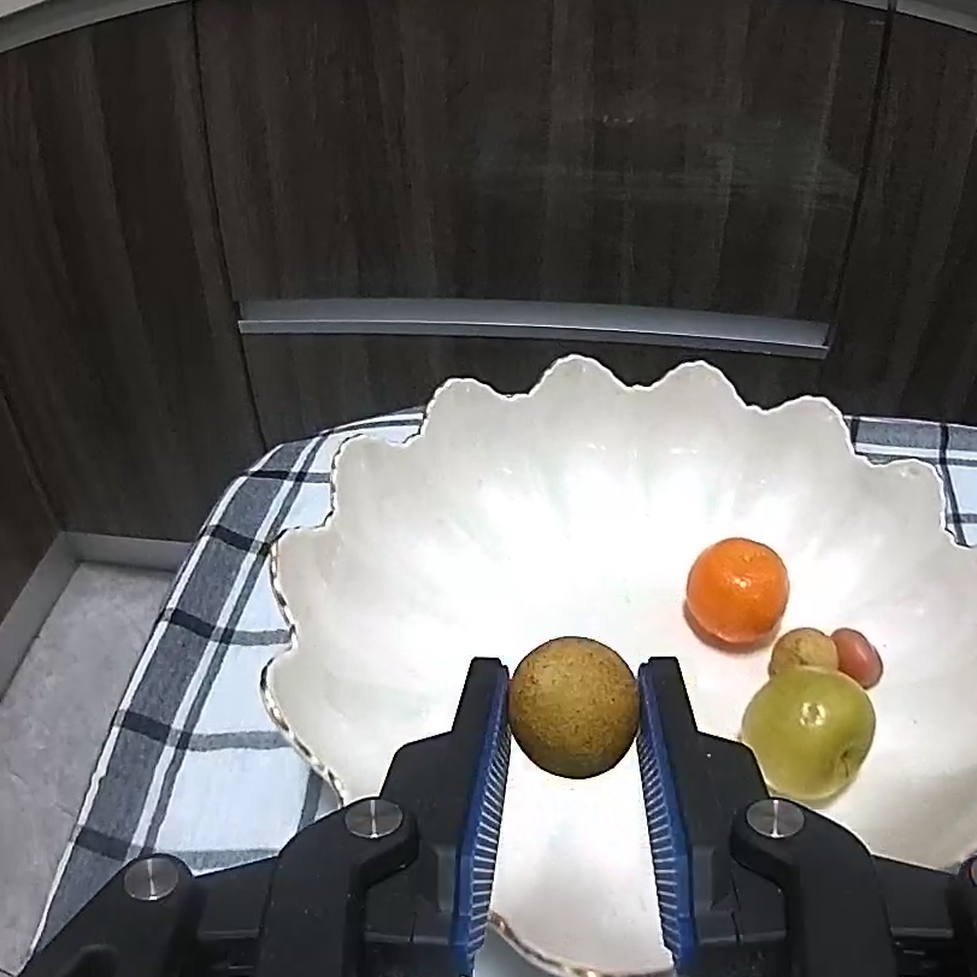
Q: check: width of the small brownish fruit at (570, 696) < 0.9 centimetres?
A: nope
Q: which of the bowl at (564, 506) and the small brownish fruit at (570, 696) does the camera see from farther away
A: the bowl
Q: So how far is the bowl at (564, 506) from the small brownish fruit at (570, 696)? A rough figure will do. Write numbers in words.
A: twenty-five centimetres
